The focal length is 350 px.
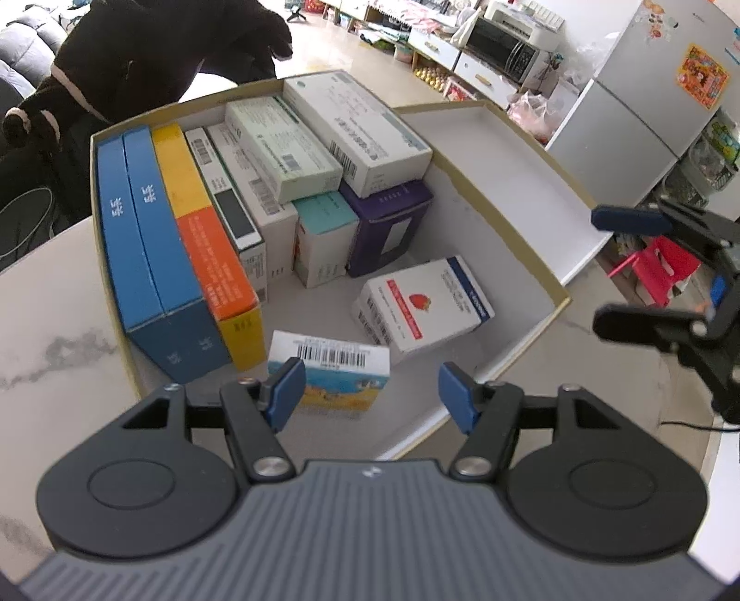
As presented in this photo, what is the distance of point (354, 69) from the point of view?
2020 mm

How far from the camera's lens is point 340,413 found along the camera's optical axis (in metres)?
0.238

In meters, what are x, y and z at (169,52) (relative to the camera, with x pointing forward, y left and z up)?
(0.511, 0.440, 0.505)

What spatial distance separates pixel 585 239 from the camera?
0.420 m

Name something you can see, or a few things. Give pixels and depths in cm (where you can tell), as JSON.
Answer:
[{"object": "orange-and-yellow box", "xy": [207, 246], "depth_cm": 17.7}, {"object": "strawberry-printed box", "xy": [422, 307], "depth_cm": 23.8}, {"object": "small barcoded carton", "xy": [329, 365], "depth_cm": 17.8}, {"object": "cardboard box", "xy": [522, 341]}, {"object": "marble bench", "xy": [50, 313]}]

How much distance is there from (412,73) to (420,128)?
219.3 cm

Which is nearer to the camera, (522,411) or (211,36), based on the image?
(522,411)

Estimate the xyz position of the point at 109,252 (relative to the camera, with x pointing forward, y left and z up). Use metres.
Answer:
(0.147, 0.145, 0.019)

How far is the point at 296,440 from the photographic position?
22.0 cm

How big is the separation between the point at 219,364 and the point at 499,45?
2.091 m

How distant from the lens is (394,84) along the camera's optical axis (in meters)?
2.008

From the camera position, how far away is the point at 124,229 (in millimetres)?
157

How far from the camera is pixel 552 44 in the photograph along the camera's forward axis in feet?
4.567

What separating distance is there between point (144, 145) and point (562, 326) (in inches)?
16.62

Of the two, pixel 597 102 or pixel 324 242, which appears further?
pixel 597 102

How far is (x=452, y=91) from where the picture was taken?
196.1 centimetres

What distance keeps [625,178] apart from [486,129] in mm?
1192

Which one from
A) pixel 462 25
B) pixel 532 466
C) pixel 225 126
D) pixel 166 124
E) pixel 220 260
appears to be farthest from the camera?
pixel 462 25
